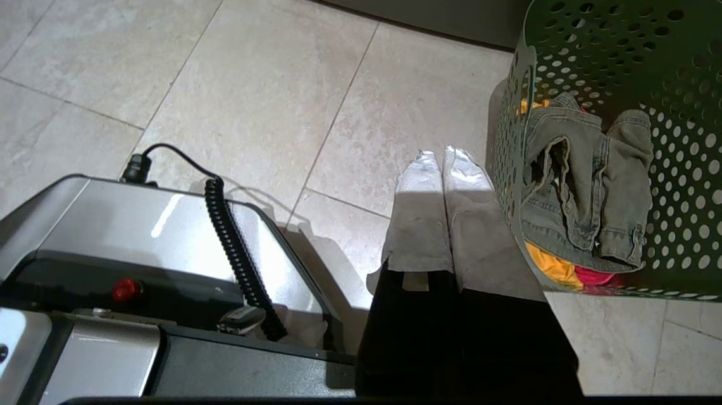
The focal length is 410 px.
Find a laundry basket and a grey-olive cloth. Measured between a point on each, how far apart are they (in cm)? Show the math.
Laundry basket: at (640, 47), depth ≈ 61.1 cm
Grey-olive cloth: at (586, 203), depth ≈ 63.8 cm
Gap in the image plane ≈ 24.8 cm
Depth gap = 63.8 - 61.1 = 2.7 cm
Distance = sqrt(gap in the image plane^2 + depth gap^2) = sqrt(24.8^2 + 2.7^2) = 24.9 cm
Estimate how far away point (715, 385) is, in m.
0.676
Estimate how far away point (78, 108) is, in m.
0.814
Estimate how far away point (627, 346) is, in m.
0.690
